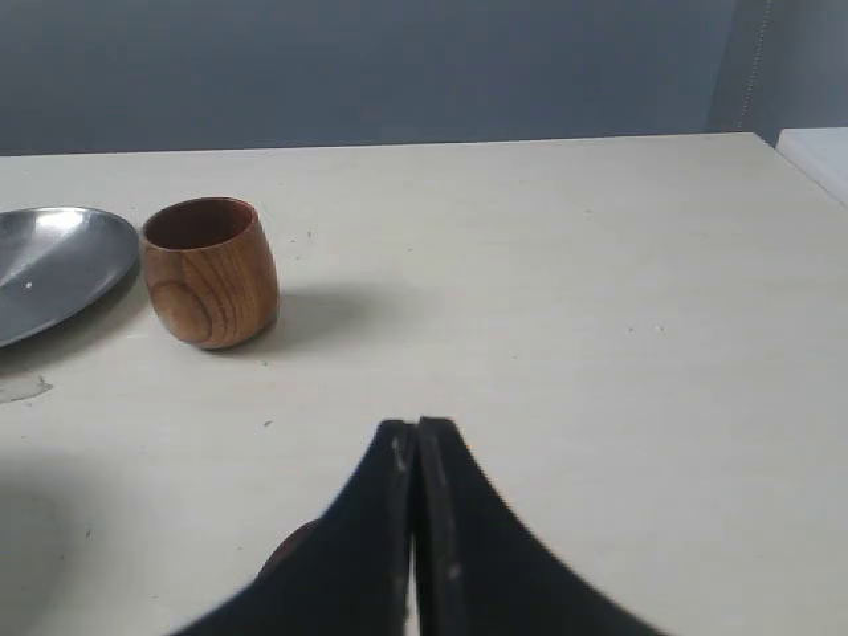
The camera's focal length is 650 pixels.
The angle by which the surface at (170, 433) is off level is 0°.
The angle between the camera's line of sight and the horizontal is 38°.
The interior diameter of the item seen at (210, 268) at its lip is 2.4 in.
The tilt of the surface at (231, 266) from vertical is 11°.
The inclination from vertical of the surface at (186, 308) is 1°.
